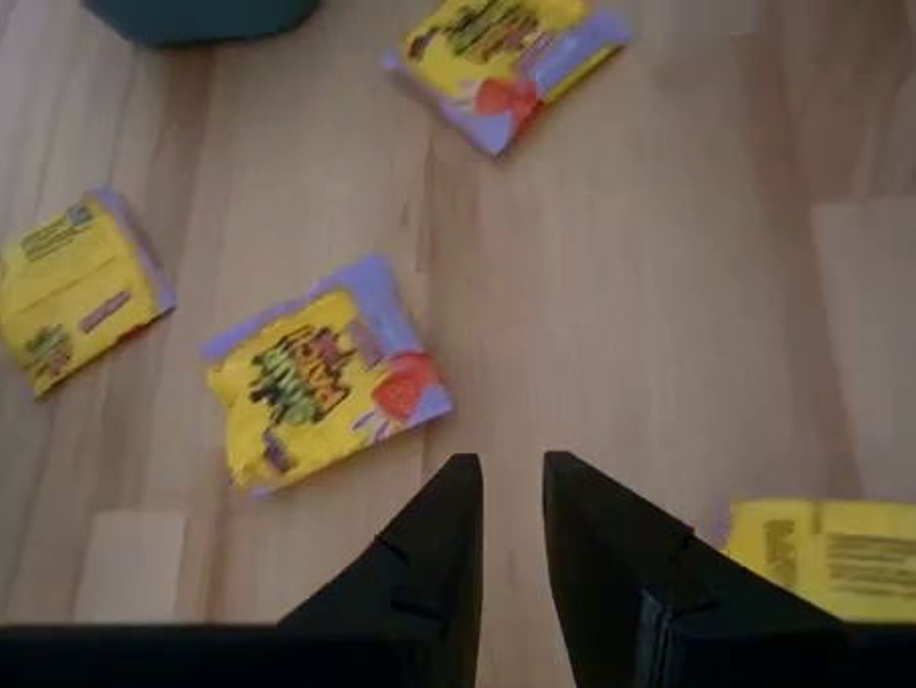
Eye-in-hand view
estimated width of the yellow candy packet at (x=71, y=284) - 0.073m
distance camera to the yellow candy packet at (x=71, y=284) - 0.285m
